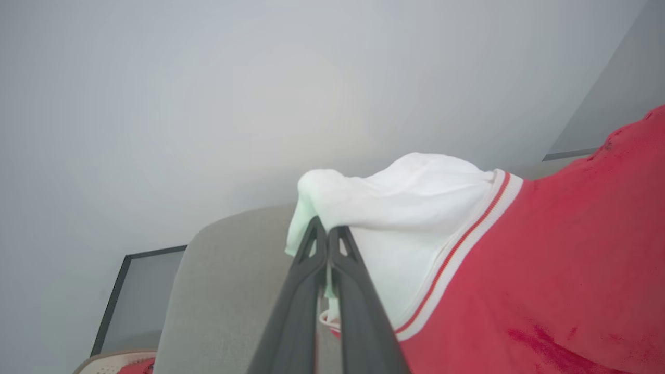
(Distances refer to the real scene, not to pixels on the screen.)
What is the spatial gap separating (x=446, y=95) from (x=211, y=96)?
1.489 ft

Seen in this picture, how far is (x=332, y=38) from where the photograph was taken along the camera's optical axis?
0.42 m

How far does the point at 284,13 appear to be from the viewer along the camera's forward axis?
384mm

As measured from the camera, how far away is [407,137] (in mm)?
586

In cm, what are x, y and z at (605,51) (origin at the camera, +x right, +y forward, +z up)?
(52.3, 45.9, 26.1)

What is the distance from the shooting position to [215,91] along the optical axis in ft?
1.53

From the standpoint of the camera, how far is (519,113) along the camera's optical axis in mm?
558

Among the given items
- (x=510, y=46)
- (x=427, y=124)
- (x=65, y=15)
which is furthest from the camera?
(x=427, y=124)

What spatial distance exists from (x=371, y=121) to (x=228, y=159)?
33.2cm

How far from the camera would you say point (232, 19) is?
38.2 centimetres

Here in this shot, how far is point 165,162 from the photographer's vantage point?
0.58 meters

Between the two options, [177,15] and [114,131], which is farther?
[114,131]

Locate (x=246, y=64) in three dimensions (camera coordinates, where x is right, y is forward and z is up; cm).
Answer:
(-14.5, 43.6, 20.7)

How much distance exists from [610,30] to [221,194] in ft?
2.90

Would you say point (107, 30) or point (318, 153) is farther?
point (318, 153)

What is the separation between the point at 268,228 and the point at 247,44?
0.990 feet

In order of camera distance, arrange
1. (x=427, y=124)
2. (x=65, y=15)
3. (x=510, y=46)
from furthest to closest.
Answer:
(x=427, y=124) → (x=510, y=46) → (x=65, y=15)

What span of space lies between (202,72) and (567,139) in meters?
0.96

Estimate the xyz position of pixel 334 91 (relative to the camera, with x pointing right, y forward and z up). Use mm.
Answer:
(4, 489, 180)

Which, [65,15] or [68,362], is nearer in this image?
[65,15]

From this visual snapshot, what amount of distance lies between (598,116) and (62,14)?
1156 millimetres

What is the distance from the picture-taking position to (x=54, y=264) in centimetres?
65.4

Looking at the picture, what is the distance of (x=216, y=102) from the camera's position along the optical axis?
19.06 inches
